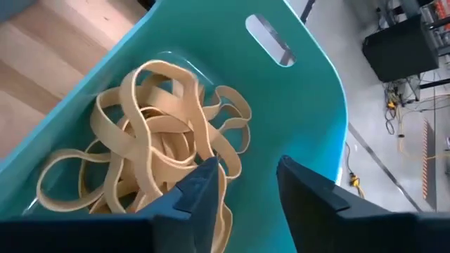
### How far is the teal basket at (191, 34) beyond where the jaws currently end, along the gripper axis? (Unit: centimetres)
Around 13.7cm forward.

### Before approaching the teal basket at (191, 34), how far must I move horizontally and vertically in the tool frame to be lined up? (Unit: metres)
The gripper should go 0.046m to the left and 0.062m up.

